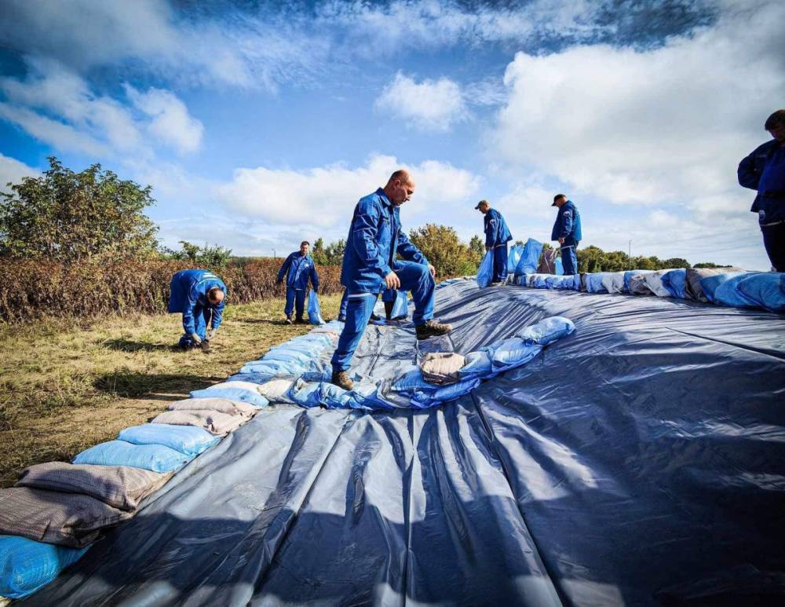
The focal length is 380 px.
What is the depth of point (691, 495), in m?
1.35
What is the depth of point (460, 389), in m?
2.39
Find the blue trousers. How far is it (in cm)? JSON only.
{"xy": [366, 308], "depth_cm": 270.4}
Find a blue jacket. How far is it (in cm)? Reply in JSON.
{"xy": [374, 244], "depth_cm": 271.1}
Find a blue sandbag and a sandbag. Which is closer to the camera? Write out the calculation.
Blue sandbag: pixel (133, 456), depth ≈ 175.3 cm
Sandbag: pixel (96, 482), depth ≈ 157.3 cm
Compare the depths: 157.3 < 175.3
Closer to the camera: sandbag
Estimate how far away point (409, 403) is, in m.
2.37
